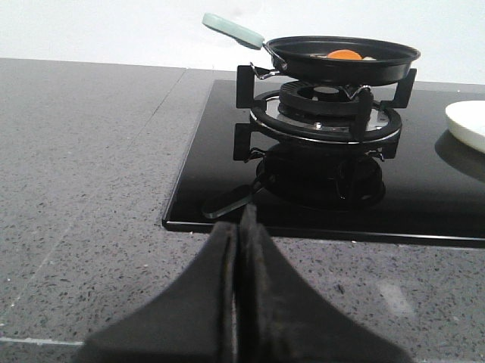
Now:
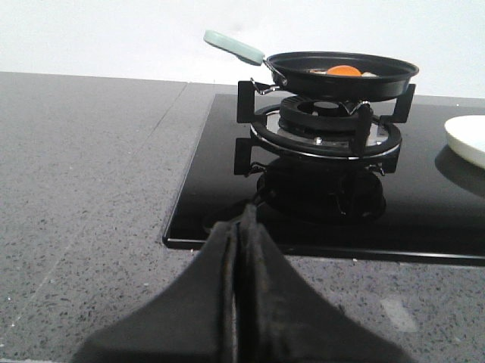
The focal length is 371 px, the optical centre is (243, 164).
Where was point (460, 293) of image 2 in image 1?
[459, 274]
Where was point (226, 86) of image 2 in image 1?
[225, 72]
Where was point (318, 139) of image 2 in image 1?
[318, 124]
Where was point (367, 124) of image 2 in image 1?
[368, 109]
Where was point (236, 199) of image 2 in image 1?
[236, 183]
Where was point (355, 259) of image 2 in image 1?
[354, 241]
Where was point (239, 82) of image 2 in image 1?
[239, 67]
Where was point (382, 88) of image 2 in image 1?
[382, 73]
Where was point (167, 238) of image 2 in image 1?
[167, 221]
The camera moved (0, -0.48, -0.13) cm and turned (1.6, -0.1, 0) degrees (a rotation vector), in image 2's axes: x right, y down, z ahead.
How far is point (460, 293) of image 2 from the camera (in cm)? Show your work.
Match in image 1: (459, 274)
Lens distortion: small
Corrected for the turn = (459, 274) rotated by (-1.6, 0.1, 0) degrees = (462, 285)
Disparity in y = 285 - 293 = -8 px, too small to triangulate
Estimated depth ≈ 22.3 cm
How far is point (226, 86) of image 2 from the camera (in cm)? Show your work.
Match in image 1: (225, 72)
Lens distortion: small
Corrected for the turn = (225, 72) rotated by (-1.6, 0.1, 0) degrees = (226, 83)
Disparity in y = 83 - 86 = -3 px, too small to triangulate
Estimated depth ≈ 70.6 cm
